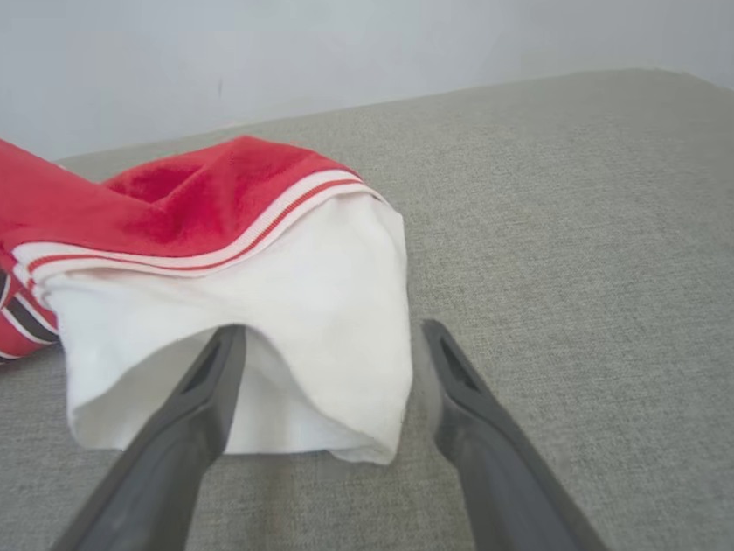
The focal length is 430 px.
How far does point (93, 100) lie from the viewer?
0.48 metres

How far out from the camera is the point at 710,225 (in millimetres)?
188

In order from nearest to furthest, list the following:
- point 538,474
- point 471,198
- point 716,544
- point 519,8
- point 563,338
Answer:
1. point 538,474
2. point 716,544
3. point 563,338
4. point 471,198
5. point 519,8

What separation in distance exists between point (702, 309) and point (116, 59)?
55.1 centimetres

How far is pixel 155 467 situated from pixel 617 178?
0.23 m

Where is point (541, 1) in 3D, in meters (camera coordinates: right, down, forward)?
(0.169, -0.266, 0.427)

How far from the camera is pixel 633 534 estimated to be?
110mm

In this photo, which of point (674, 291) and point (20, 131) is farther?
point (20, 131)

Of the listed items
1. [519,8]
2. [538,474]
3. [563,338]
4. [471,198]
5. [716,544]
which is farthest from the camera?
[519,8]

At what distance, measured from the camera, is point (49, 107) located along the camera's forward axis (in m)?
0.48

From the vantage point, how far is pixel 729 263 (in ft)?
0.56

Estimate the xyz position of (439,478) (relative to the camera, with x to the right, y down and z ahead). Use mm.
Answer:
(21, 58, 122)

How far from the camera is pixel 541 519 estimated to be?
2.38 inches

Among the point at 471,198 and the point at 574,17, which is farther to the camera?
the point at 574,17

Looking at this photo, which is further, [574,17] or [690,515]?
[574,17]

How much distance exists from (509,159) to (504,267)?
0.287ft

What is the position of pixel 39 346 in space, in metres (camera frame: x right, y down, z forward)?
(-0.127, 0.028, 0.157)

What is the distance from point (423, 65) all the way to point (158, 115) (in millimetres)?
309

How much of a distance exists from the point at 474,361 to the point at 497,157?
0.446 feet

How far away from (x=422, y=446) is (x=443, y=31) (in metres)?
0.44

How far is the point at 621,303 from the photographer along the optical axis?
0.16 metres

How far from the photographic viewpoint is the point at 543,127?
26.9 centimetres

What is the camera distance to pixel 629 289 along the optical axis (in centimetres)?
16.5
